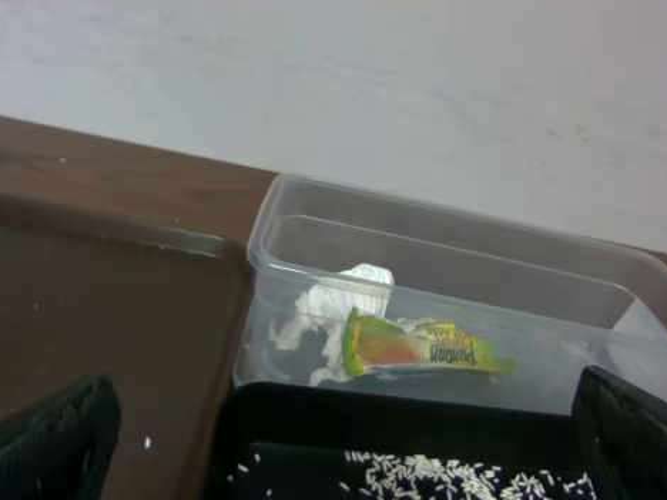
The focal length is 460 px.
I'm aiming for the wrapper @ <426, 348>: left or right from here? Tell me briefly.
Answer:
With respect to the fingers, the wrapper @ <426, 348> is located on the right.
The wrapper @ <426, 348>: still ahead of the fingertips after they advance 70 millimeters in the direction they face?
Answer:
yes
